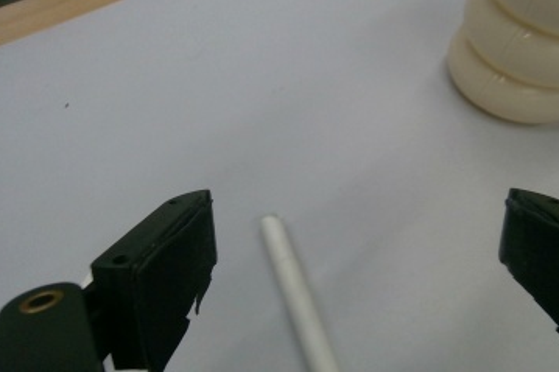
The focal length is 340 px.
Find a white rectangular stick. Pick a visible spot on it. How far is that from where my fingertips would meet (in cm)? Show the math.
Where the fingertips would meet: at (349, 207), depth: about 11.4 cm
White rectangular stick: at (312, 336), depth: about 16.4 cm
Forward = object depth - fingertip depth = 16.4 - 11.4 = 5.0 cm
Right of the fingertips: about -1.4 cm
Down from the fingertips: about 6.6 cm
Distance = sqrt(forward^2 + right^2 + down^2) = sqrt(5.0^2 + (-1.4)^2 + 6.6^2) = 8.4 cm
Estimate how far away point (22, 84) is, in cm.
25.0
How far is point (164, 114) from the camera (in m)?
0.24
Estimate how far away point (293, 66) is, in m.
0.26
